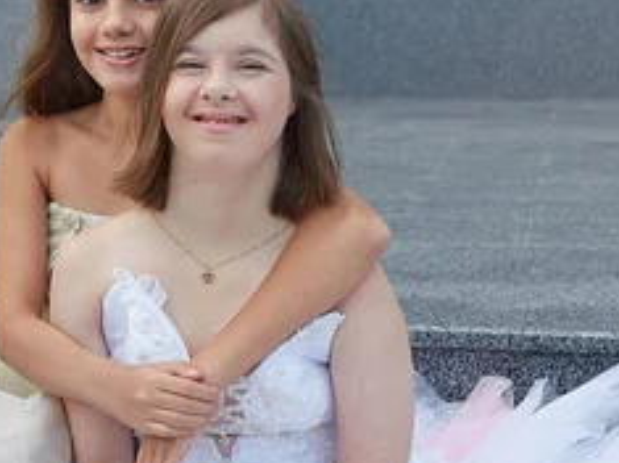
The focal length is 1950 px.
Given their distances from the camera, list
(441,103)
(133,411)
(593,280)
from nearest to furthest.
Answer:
(133,411) < (593,280) < (441,103)

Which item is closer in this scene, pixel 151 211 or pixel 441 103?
pixel 151 211

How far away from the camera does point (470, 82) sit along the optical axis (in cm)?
794

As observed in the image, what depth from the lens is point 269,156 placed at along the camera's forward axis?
2.32 meters

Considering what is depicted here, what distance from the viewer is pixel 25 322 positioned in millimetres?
2422

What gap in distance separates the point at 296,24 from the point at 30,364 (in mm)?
534

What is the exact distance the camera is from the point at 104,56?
247 cm

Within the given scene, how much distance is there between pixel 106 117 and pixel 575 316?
1112 millimetres

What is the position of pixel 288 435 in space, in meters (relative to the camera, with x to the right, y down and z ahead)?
(-0.02, 0.24, 2.33)

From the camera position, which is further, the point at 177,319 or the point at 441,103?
the point at 441,103

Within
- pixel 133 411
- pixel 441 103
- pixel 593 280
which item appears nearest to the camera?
pixel 133 411

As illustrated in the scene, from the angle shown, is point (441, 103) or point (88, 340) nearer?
point (88, 340)

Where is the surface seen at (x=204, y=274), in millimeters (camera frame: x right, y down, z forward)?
(-126, 52, 2328)

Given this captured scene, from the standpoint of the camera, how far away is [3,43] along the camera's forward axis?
22.8 ft

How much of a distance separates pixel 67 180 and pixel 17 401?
11.9 inches

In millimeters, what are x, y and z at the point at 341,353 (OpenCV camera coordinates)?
(37, 144, 2302)

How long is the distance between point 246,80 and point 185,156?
0.14 m

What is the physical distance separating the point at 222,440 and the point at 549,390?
1062 mm

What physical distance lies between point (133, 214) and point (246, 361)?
0.83 ft

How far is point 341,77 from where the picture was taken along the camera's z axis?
26.3 ft

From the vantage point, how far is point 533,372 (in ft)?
10.8

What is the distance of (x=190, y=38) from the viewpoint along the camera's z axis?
2.20m

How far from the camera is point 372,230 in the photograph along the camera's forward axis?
2.30 m
